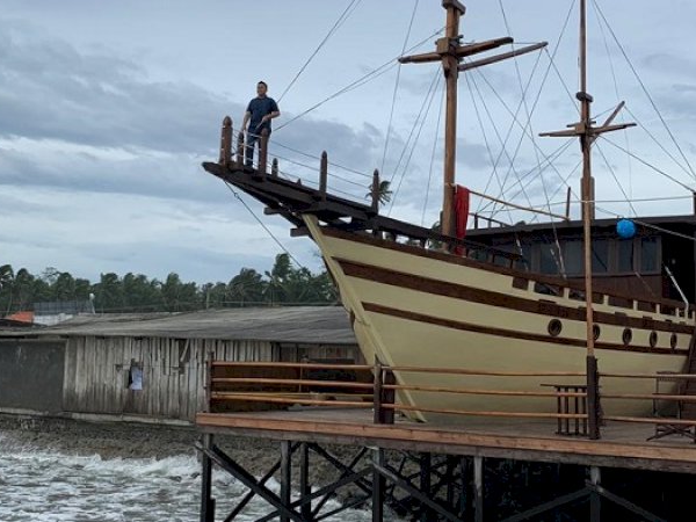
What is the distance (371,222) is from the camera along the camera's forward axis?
13460 mm

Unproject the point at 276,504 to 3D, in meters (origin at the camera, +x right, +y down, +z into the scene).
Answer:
(-1.08, 3.67, 12.52)

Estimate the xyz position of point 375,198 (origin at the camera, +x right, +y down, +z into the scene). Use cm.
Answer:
(43, -99, 1325)

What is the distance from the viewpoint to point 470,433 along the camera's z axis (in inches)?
431

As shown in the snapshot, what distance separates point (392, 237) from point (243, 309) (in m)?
24.9

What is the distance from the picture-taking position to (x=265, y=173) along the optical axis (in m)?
11.9

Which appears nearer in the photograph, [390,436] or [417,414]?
[390,436]

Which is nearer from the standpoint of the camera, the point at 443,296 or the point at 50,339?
the point at 443,296

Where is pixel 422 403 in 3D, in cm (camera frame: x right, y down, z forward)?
(119, 227, 1333)

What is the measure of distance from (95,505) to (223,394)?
392 inches

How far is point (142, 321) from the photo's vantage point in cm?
3514

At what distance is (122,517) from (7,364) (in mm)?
14468

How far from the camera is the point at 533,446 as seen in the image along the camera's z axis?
10.5 metres

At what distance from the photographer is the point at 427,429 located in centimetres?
1125

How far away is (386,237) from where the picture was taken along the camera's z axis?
44.9 feet

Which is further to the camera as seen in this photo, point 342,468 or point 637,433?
point 342,468

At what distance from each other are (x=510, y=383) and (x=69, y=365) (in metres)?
20.8

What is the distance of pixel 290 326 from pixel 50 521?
10716 millimetres

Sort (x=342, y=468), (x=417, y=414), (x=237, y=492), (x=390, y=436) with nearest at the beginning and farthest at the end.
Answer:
(x=390, y=436) < (x=417, y=414) < (x=342, y=468) < (x=237, y=492)

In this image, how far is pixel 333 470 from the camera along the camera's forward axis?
75.4 ft

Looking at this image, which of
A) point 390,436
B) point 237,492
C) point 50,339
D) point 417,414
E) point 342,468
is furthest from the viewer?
point 50,339

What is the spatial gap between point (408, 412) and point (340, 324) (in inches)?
558

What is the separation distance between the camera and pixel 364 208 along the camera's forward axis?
13370 millimetres
